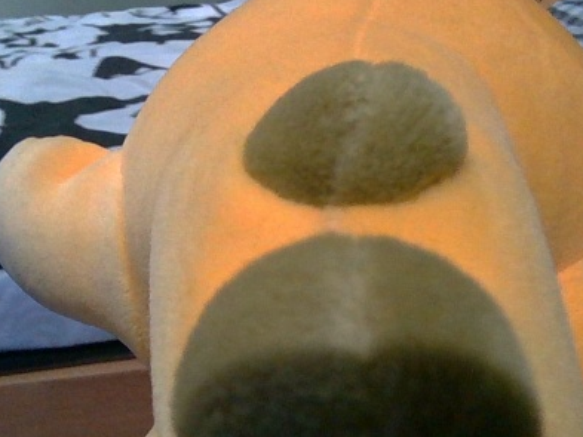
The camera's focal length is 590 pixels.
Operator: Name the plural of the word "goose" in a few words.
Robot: The plural is "geese".
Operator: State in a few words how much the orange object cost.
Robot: Can't tell from the photo.
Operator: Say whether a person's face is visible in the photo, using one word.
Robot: No
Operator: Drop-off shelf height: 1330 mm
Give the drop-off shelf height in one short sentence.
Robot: The drop-off shelf height is 1330 mm.
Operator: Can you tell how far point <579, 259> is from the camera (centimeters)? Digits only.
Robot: 11
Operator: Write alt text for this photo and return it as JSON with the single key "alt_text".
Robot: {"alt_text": "Close-up of a soft orange plush object with dark brownish patches, in front of black-and-white patterned fabric."}
